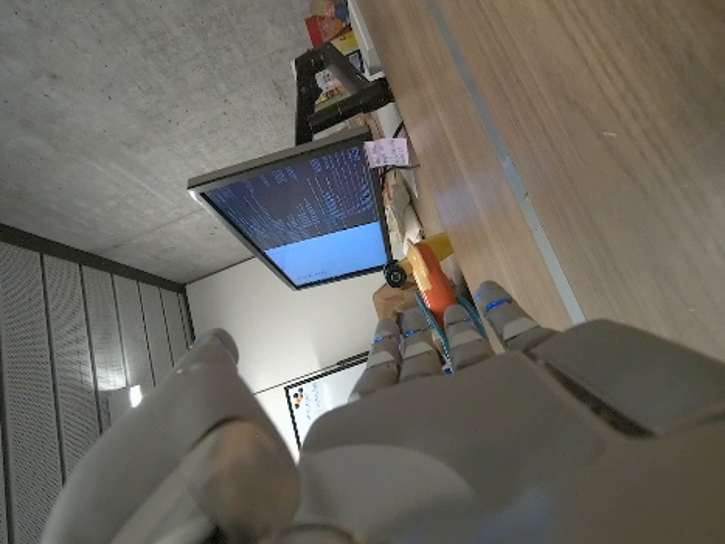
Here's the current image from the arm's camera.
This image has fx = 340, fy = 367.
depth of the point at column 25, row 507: 1.108 meters
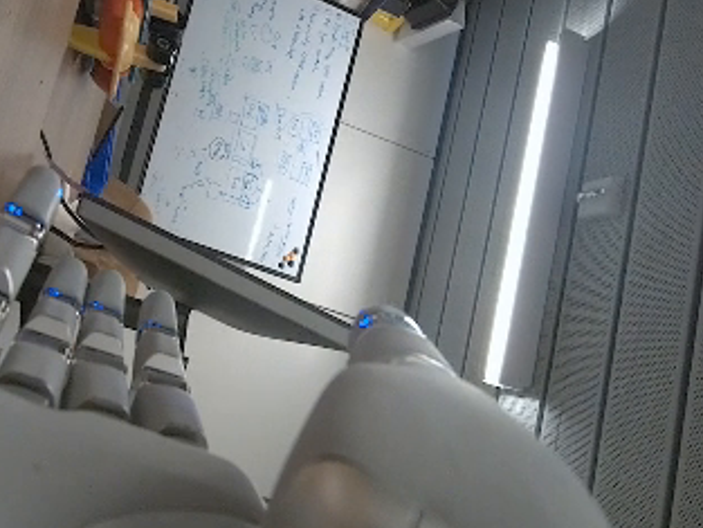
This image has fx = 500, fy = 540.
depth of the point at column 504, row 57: 2.646 meters
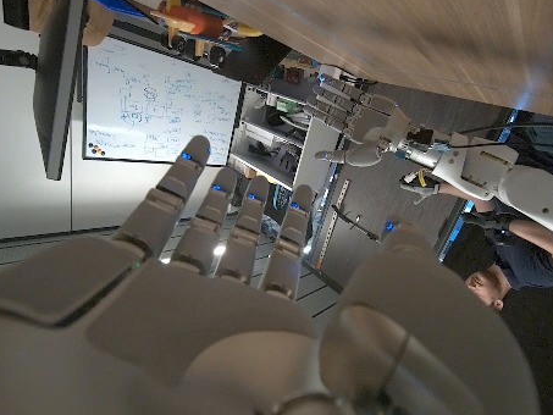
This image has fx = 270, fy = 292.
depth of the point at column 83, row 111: 1.839 meters
